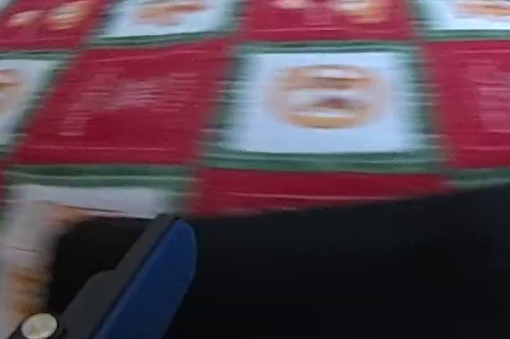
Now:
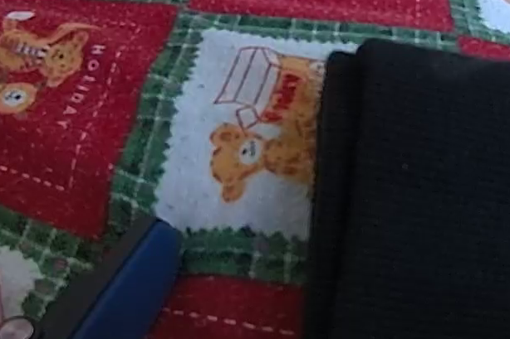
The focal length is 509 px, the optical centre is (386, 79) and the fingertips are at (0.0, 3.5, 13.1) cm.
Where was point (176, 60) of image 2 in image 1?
out of view
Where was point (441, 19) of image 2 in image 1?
[186, 150]
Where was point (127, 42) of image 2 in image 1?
out of view
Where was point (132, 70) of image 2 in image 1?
out of view
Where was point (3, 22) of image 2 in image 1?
out of view
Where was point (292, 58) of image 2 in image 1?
[70, 208]
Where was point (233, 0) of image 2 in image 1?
[41, 149]
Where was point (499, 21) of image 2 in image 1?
[247, 138]
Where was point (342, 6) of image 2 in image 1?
[117, 145]
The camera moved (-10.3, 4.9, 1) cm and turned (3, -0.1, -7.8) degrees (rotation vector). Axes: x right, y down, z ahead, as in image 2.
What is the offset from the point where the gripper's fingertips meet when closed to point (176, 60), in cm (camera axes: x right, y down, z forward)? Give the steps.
Same point in image 1: out of view, so can't triangulate
Depth by eye ≈ 14.6 cm
Right of the camera ≈ -6.4 cm
Down from the camera ≈ -0.6 cm
From the fingertips = (right, down, depth) - fingertips = (-6.4, -0.6, 14.6) - (0.0, 3.5, 13.1) = (-6.4, -4.1, 1.5) cm
Is that point where the fingertips would close? no
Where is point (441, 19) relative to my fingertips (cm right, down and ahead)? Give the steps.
Same point in image 1: (186, 150)
Lens distortion: noticeable, but triangulation still works here
Corrected for the turn = (186, 150) rotated by (-3, 0.1, 7.8) degrees = (176, 149)
Parallax in x = 176 - 441 = -265 px
Pixels from centre = 176 - 386 = -210 px
Depth = (focal length · move right - pixels from centre · move ahead) / parallax = (509 · (-10.3) - (-210) · 1) / (-265) = (-5242.7 - (-210)) / (-265) = -5032.7 / (-265) = 19.0 cm
Right of the camera = (x - centre x) · depth / focal length = (441 - 386) · 19.0 / 509 = 2.1 cm
Down from the camera = (y - centre y) · depth / focal length = (19 - 79) · 19.0 / 509 = -2.2 cm
From the fingertips = (right, down, depth) - fingertips = (2.1, -2.2, 19.0) - (0.0, 3.5, 13.1) = (2.1, -5.7, 5.9) cm
Is that point where the fingertips would close? no
